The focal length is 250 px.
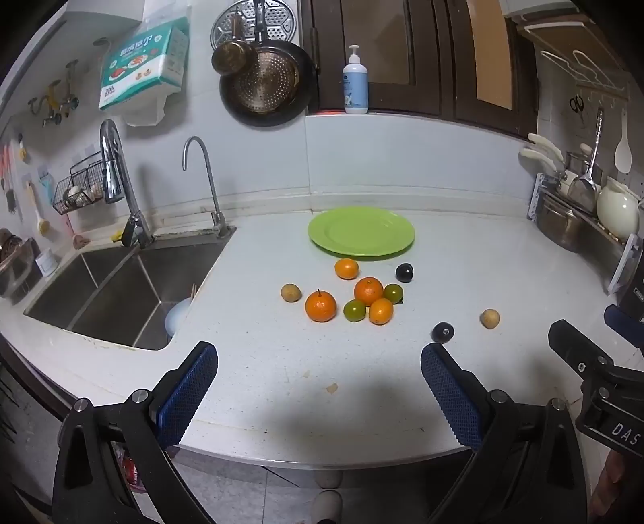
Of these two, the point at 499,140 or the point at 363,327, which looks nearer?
the point at 363,327

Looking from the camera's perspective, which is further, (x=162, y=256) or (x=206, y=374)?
(x=162, y=256)

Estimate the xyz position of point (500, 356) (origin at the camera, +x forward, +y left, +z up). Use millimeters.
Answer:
(241, -231, -106)

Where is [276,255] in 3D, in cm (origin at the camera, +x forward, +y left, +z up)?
(45.7, 8.0, 3.3)

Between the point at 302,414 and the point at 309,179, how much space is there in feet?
1.735

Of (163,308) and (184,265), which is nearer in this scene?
(184,265)

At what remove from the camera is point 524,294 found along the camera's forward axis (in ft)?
1.054

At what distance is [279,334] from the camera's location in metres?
0.304

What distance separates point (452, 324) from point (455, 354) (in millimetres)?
52

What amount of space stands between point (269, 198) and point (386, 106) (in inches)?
15.63

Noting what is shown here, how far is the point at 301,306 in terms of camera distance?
34.5cm

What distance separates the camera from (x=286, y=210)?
62.5cm

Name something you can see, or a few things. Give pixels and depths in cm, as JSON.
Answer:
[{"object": "sink", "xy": [121, 290], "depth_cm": 51.2}, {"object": "white countertop", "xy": [463, 250], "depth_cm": 44.1}, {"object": "green plate", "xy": [361, 232], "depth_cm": 50.3}, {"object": "largest", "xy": [368, 290], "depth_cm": 32.1}]

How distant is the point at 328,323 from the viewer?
317mm

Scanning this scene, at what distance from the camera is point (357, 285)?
1.094ft

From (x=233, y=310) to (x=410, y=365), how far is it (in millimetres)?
250

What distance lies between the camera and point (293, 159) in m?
0.558

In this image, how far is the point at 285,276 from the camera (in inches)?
15.93
